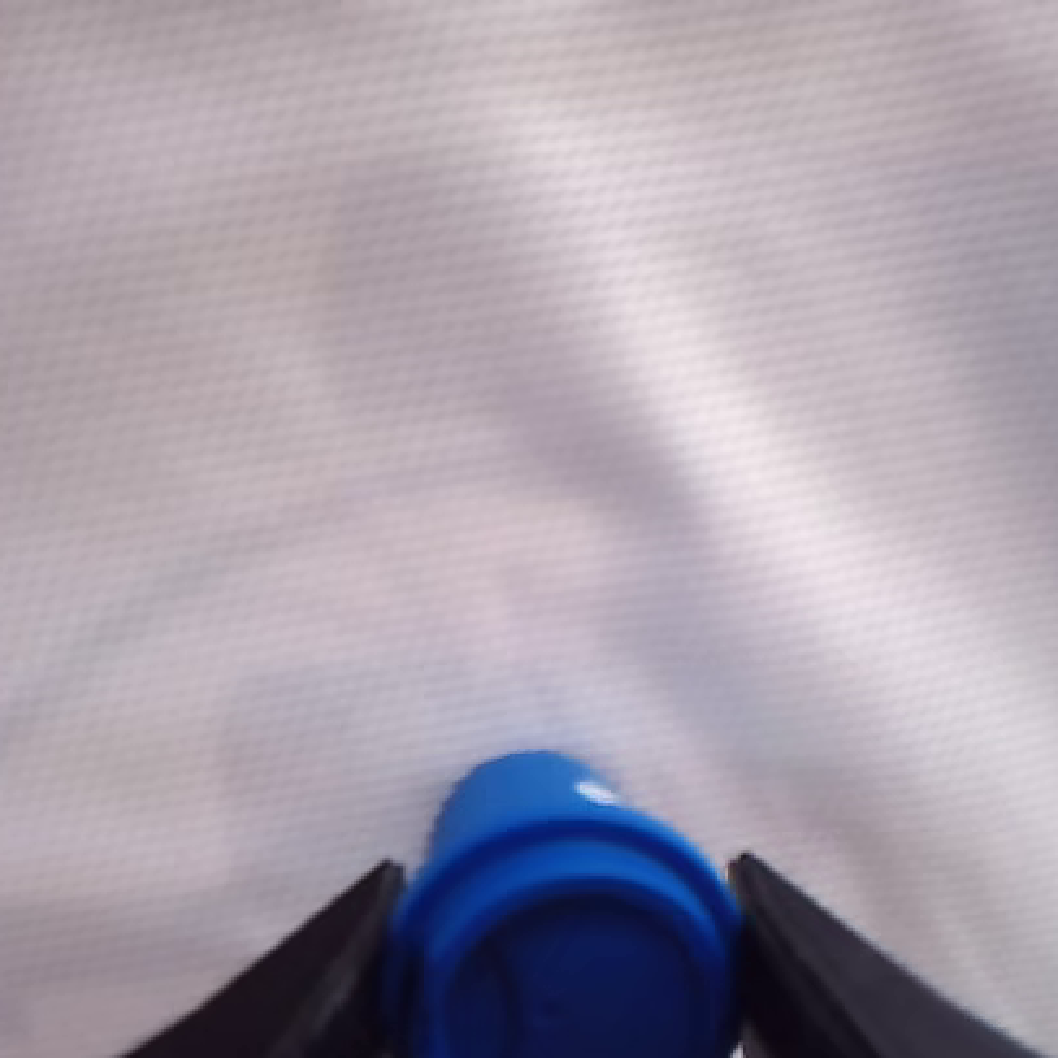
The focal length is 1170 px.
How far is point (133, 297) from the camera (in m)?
0.133
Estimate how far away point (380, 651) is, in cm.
14.7
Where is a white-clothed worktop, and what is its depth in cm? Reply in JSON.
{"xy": [508, 393], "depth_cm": 14.1}
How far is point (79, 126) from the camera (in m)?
0.129
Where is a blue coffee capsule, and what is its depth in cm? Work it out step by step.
Position in the image: (562, 1002)
Endpoints: (402, 893), (732, 1054)
Apparent span = √((732 - 402)² + (1054 - 893)²) = 367 px
Actual span ≈ 3.4 cm
Depth = focal length × actual span / apparent span = 1170 × 3.4 / 367 = 10.8 cm
